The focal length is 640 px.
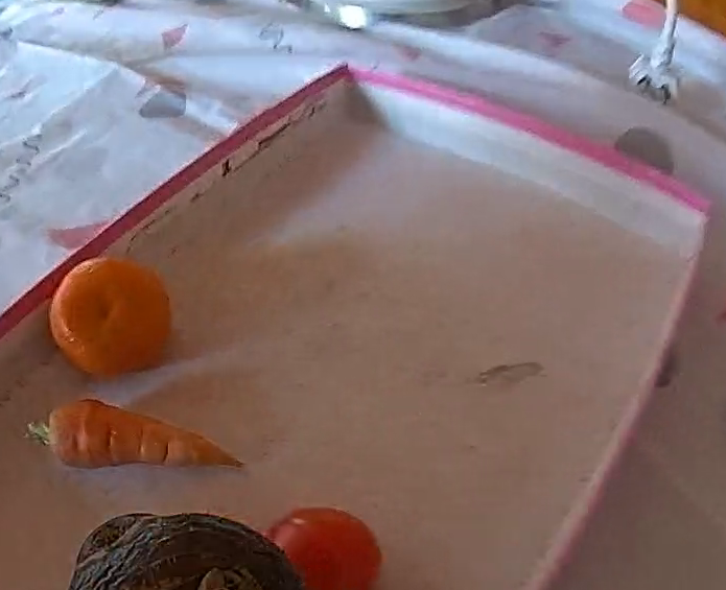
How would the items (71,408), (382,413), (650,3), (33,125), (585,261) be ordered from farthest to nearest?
(650,3) → (33,125) → (585,261) → (382,413) → (71,408)

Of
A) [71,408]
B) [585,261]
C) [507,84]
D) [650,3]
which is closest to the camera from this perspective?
[71,408]

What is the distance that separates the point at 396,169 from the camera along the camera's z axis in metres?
0.293

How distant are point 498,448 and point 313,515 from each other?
0.220 ft

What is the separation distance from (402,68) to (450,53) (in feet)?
0.140

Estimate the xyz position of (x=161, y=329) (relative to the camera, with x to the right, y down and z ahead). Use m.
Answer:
(-0.066, 0.011, 0.204)

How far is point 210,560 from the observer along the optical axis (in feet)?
0.311

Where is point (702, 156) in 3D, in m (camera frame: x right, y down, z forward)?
(0.169, -0.075, 0.280)

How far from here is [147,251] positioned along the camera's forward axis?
24.6 cm

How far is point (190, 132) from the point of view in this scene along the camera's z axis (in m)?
0.334

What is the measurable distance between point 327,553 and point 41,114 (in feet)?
1.165

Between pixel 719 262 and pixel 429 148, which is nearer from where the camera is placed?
pixel 719 262

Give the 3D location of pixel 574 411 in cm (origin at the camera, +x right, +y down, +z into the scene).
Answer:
(7.1, 3.4, 20.2)

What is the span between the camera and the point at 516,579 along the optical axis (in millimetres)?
163

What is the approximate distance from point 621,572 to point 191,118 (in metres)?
0.302

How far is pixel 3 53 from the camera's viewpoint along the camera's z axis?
47.7cm

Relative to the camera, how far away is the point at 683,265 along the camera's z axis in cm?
24.8

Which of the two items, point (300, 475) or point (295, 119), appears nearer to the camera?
point (300, 475)

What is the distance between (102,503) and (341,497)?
0.074 meters

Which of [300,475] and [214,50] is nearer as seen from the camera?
[300,475]

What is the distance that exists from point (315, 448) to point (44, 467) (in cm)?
9.1

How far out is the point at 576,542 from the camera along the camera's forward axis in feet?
0.574

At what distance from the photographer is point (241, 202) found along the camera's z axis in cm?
27.7
